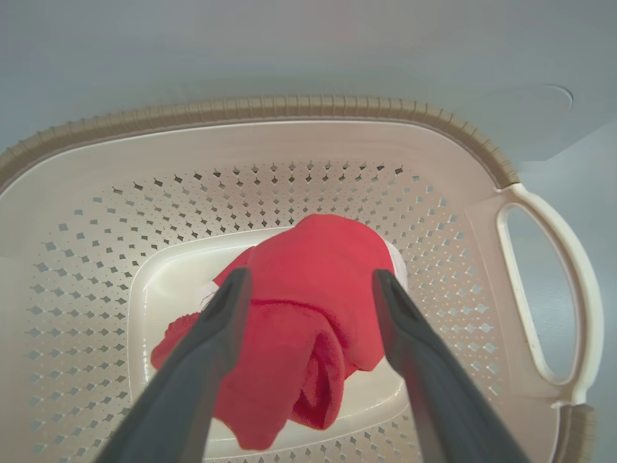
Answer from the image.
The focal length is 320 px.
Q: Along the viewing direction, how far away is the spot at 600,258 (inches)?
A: It's about 12.6 inches away.
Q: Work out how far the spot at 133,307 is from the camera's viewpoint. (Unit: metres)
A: Maybe 0.244 metres.
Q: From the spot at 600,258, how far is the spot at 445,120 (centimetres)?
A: approx 30.7 centimetres
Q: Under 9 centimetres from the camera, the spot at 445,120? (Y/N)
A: N.
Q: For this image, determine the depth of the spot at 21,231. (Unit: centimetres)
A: Somewhere near 18.2 centimetres.
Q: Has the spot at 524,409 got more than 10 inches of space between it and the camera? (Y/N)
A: N.
